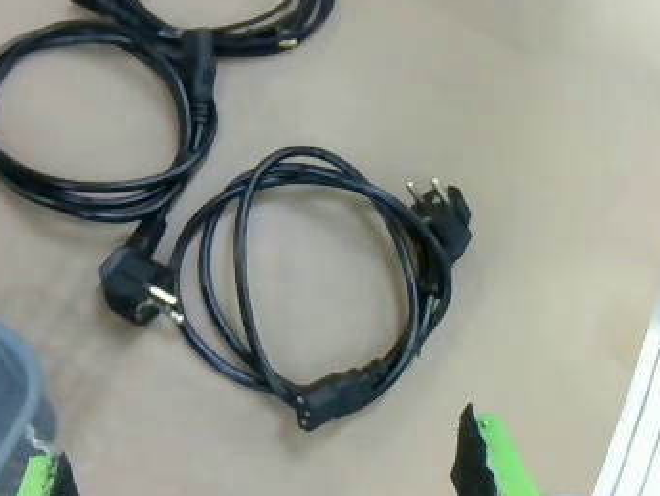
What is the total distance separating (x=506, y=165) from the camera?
484mm

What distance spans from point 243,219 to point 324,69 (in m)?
0.141

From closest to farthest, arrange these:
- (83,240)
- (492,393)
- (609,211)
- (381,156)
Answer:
(83,240) < (492,393) < (381,156) < (609,211)

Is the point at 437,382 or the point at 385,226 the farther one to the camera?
the point at 385,226

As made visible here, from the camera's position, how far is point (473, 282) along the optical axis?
0.447 m

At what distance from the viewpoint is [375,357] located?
1.360 feet

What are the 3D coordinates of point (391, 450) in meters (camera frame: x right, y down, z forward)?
(0.037, 0.119, 0.397)

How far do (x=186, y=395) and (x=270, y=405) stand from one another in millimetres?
49

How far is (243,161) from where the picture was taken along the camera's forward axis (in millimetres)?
438

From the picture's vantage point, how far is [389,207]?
1.384 feet

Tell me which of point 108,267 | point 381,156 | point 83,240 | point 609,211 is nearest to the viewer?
point 108,267

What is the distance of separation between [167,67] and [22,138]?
0.104 metres

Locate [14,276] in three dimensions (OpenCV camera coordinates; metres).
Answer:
(-0.185, 0.016, 0.380)

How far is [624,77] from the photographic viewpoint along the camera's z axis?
0.549 m

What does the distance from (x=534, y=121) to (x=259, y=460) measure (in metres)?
0.317

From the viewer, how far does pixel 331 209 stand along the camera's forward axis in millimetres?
441

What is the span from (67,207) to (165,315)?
85 millimetres

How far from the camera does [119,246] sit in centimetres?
40.1

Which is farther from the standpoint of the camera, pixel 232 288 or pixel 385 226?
pixel 385 226

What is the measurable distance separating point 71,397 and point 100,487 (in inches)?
2.10

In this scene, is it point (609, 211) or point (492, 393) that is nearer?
point (492, 393)

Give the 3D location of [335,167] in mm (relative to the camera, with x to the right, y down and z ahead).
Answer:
(4, -52, 447)

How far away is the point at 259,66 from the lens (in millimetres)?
465
